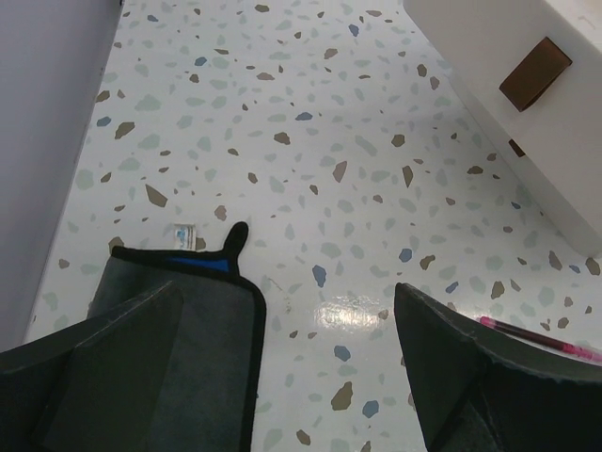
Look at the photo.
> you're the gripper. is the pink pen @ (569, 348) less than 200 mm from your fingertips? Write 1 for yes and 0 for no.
0
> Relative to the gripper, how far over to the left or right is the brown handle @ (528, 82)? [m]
right 0.135 m
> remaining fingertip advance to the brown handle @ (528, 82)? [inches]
4.7 in
